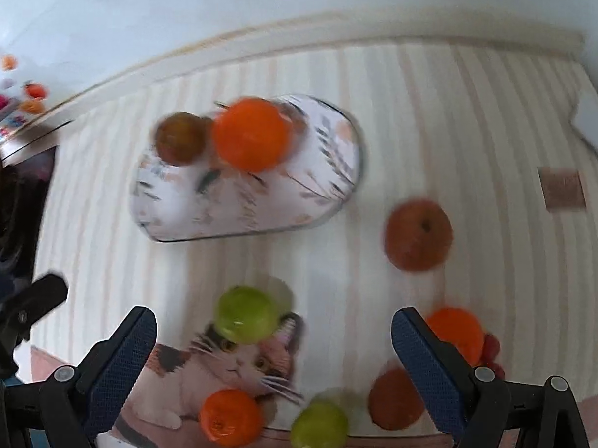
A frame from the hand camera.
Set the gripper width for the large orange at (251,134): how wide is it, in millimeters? 74 millimeters wide.
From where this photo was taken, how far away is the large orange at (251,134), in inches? 10.8 inches, roughly.
